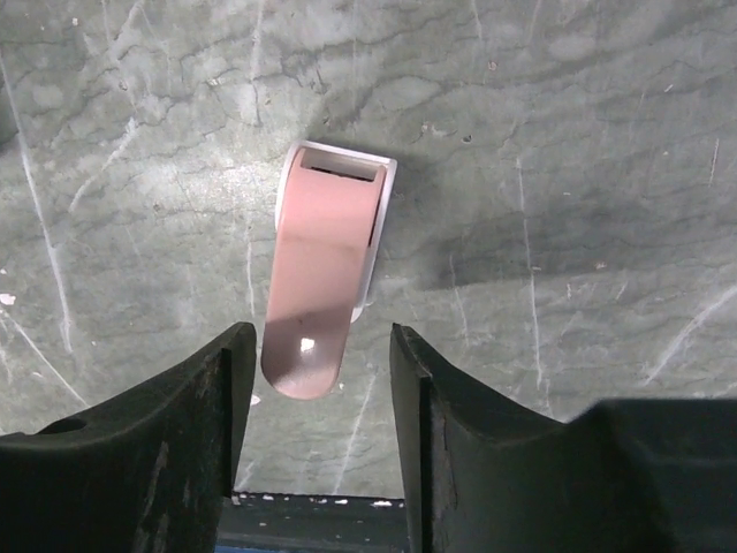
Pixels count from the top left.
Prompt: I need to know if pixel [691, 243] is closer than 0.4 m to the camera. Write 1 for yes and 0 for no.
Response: 1

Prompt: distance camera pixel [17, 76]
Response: Looks like 0.138 m.

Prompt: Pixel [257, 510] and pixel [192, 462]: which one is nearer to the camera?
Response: pixel [192, 462]

